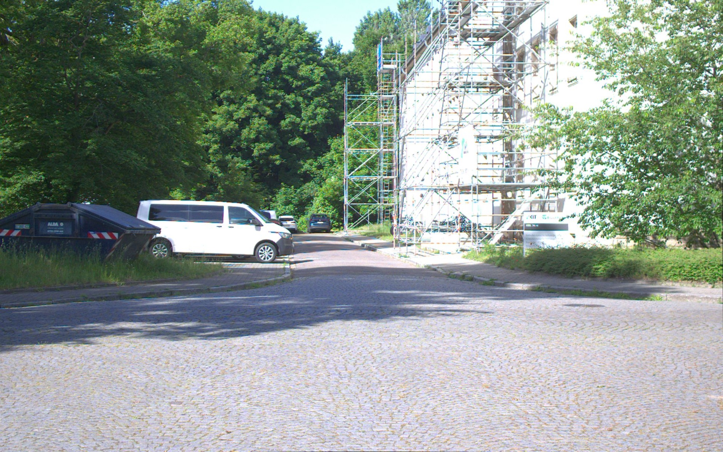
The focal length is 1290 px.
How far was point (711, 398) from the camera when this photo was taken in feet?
36.4

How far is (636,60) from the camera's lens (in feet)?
107

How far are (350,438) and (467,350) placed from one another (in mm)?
5790

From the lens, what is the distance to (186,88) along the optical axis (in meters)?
58.9

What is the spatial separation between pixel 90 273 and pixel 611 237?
41.6 ft

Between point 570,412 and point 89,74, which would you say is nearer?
point 570,412

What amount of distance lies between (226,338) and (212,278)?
14.6 metres

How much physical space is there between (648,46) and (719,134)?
2.54m

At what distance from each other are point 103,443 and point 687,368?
22.5 ft

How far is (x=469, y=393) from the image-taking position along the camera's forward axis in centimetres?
1102

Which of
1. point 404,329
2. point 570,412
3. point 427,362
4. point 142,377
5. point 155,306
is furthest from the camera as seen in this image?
point 155,306

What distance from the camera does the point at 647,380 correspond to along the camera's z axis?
39.6 feet

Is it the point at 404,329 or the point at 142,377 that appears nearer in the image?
the point at 142,377

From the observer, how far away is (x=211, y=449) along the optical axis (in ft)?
27.6

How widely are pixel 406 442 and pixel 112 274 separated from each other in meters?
19.2

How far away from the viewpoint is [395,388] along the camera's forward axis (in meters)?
11.4

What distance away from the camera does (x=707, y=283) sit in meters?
26.8

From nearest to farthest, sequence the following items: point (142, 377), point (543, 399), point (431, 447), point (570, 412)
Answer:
point (431, 447)
point (570, 412)
point (543, 399)
point (142, 377)

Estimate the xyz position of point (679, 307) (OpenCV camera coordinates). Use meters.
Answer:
(5.61, 1.49, 22.56)

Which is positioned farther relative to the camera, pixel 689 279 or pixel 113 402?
pixel 689 279

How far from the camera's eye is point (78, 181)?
5499 cm

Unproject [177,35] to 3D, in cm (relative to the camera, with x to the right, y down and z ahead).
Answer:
(-936, -953, 6656)

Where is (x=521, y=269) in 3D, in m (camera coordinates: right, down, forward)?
(4.29, 1.26, 34.07)
